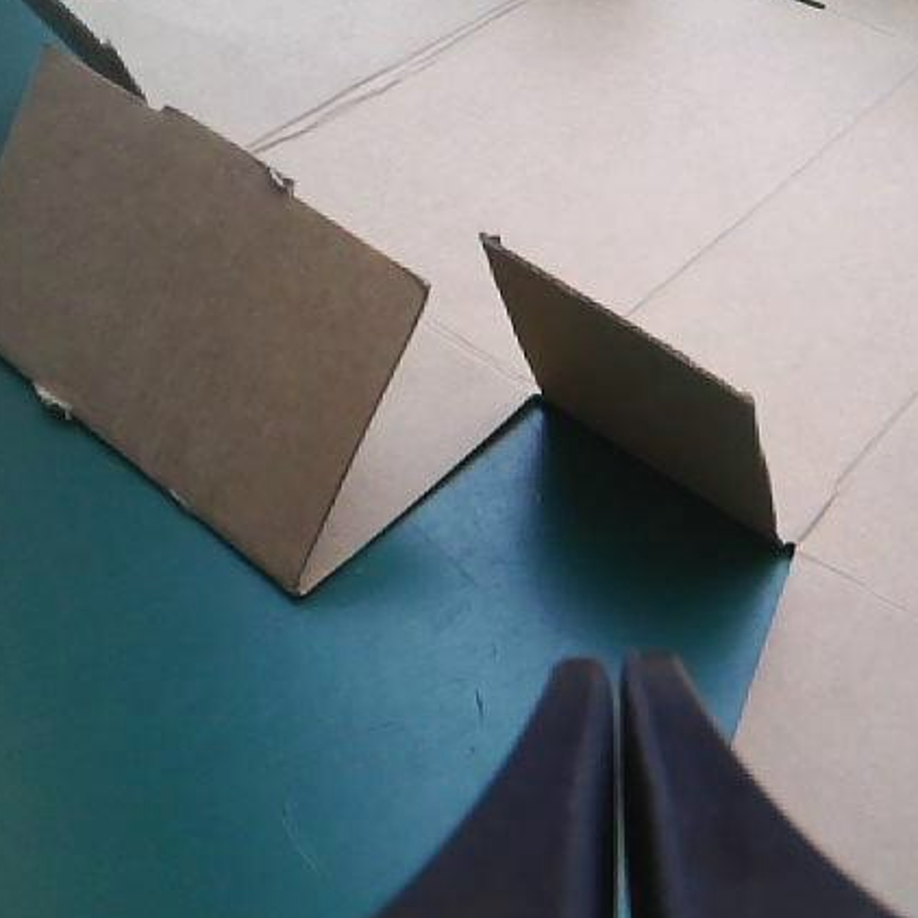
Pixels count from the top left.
The remaining forward travel before the fingers are even with the cover at 192,312 is 22.1 centimeters.
For alignment with the cover at 192,312, the direction of travel is left.
